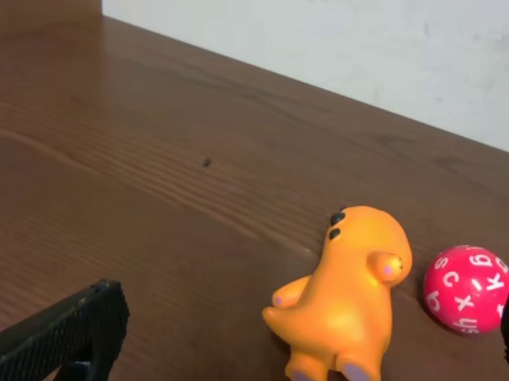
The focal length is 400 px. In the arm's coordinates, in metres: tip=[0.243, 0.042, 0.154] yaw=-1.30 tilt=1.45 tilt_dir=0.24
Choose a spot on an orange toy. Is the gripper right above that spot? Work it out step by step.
Orange toy: at (331, 314)
Spot straight below the gripper: below the picture
Gap right in the picture: about 0.039 m
Gap up in the picture: about 0.077 m
Picture right, in the arm's axes = (cos(yaw), sin(yaw)) = (cos(-1.30), sin(-1.30)) = (0.267, -0.964)
Picture up, in the arm's axes = (-sin(yaw), cos(yaw)) = (0.964, 0.267)
Move = gap right * picture right + gap up * picture up = 0.039 * (0.267, -0.964) + 0.077 * (0.964, 0.267) = (0.085, -0.017) m
Goal = tip + move = (0.243, 0.042) + (0.085, -0.017) = (0.328, 0.025) m
Length of the move = sqrt(0.085^2 + (-0.017)^2) = 0.087 m
Lined up (within 0.02 m)? 0.087 >= 0.02, so no
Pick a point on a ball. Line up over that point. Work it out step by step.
Ball: at (467, 284)
Spot straight below the gripper: below the picture
Gap right in the picture: about 0.144 m
Gap up in the picture: about 0.126 m
Picture right, in the arm's axes = (cos(yaw), sin(yaw)) = (cos(-1.30), sin(-1.30)) = (0.267, -0.964)
Picture up, in the arm's axes = (-sin(yaw), cos(yaw)) = (0.964, 0.267)
Move = gap right * picture right + gap up * picture up = 0.144 * (0.267, -0.964) + 0.126 * (0.964, 0.267) = (0.160, -0.105) m
Goal = tip + move = (0.243, 0.042) + (0.160, -0.105) = (0.403, -0.063) m
Length of the move = sqrt(0.160^2 + (-0.105)^2) = 0.191 m
Lined up before the move (within 0.02 m)? 0.191 >= 0.02, so no
